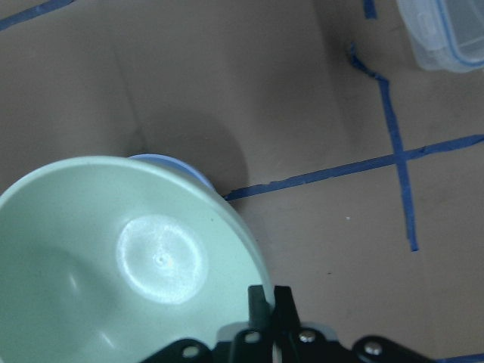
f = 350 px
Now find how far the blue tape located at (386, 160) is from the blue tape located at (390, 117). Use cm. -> 4.2
